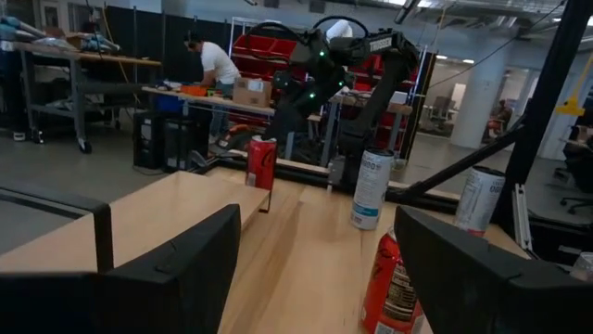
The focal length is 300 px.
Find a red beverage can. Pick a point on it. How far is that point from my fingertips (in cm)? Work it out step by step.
Where the fingertips would meet: pixel (326, 222), depth ~ 11.0 cm
Red beverage can: pixel (262, 147), depth ~ 58.9 cm
Ahead = object depth - fingertip depth = 58.9 - 11.0 = 47.9 cm
Right of the fingertips ~ -8.0 cm
Down from the fingertips ~ -6.2 cm
Distance = sqrt(ahead**2 + right**2 + down**2) = sqrt(47.9**2 + (-8.0)**2 + (-6.2)**2) = 49.0 cm
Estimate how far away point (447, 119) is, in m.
4.535
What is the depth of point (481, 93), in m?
4.395
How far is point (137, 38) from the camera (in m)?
4.016
